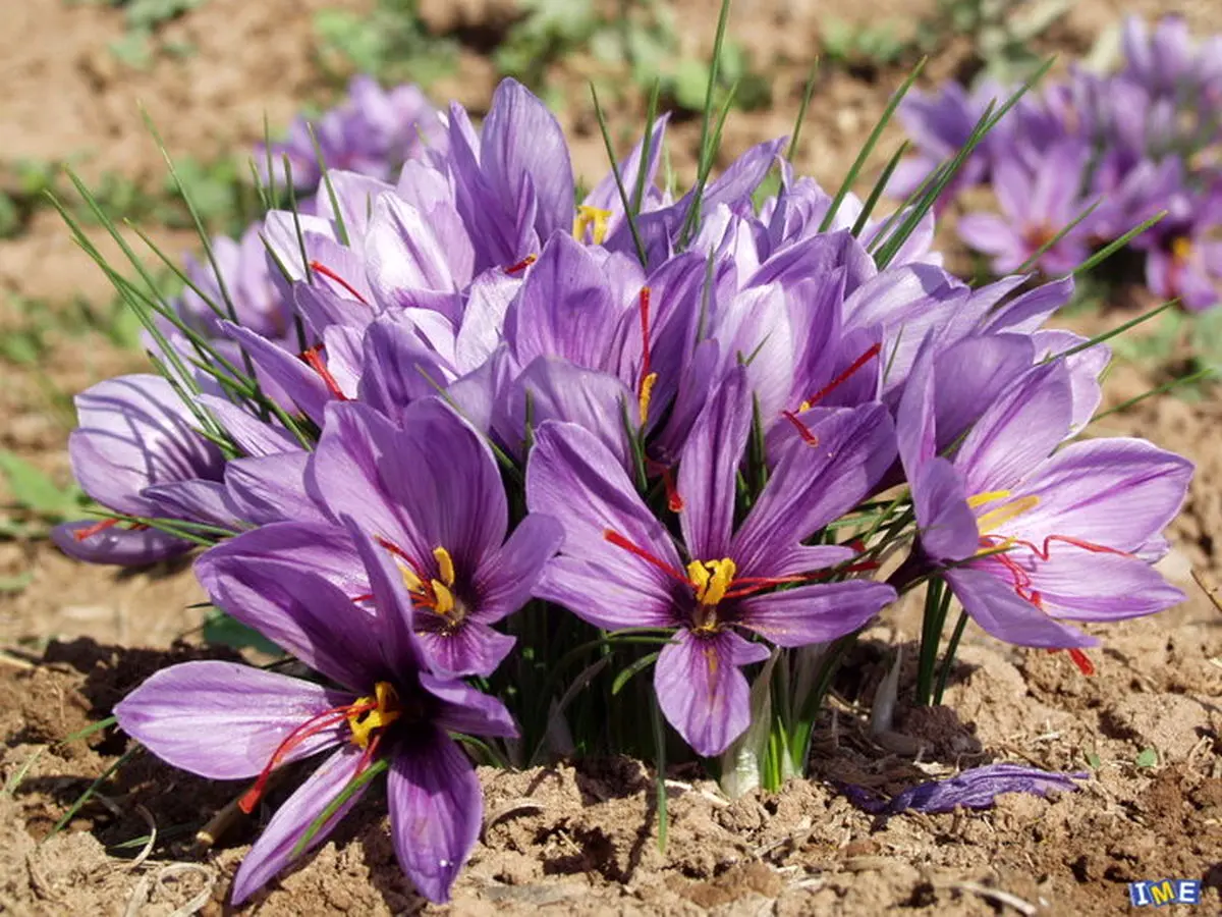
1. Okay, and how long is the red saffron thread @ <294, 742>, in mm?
31 millimeters.
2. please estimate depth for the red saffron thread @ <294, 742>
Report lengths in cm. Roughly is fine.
38 centimeters.
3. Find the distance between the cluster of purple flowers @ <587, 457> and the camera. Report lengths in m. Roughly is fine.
0.37 meters.
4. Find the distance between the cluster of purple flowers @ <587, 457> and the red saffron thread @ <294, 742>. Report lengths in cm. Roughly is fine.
7 centimeters.
